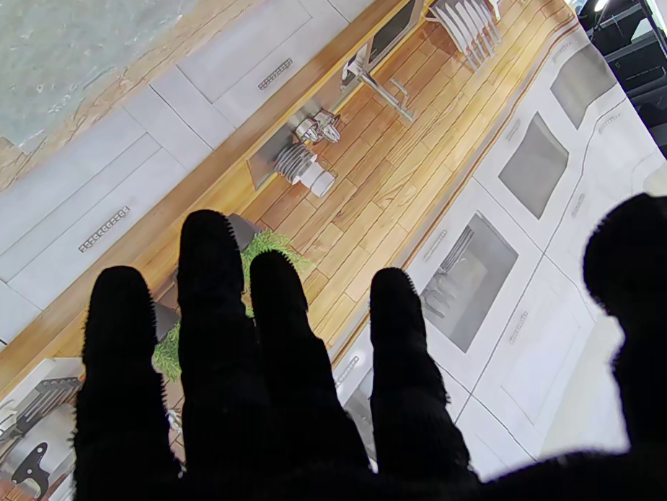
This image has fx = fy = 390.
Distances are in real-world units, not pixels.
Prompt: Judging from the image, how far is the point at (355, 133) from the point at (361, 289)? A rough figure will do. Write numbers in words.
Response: twenty-six centimetres

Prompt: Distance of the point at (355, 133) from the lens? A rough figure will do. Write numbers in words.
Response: sixty-seven centimetres

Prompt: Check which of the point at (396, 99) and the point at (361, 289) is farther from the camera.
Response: the point at (396, 99)

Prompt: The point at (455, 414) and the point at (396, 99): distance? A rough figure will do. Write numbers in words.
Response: fifty-five centimetres

